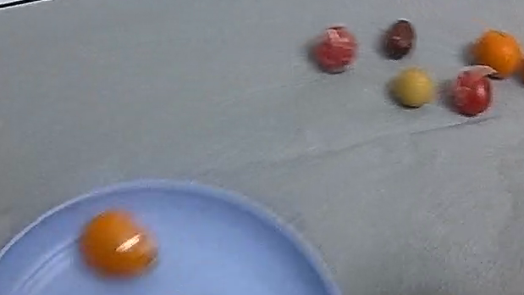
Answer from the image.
2 cm of clearance, enough for the small orange fruit at x=117, y=247?
nope
Along the viewing direction, how far away is the blue plate?
35.5 cm
Judging from the image, how far is the small dark red fruit at x=333, y=52 from the small orange fruit at x=117, y=247?
21.6 cm
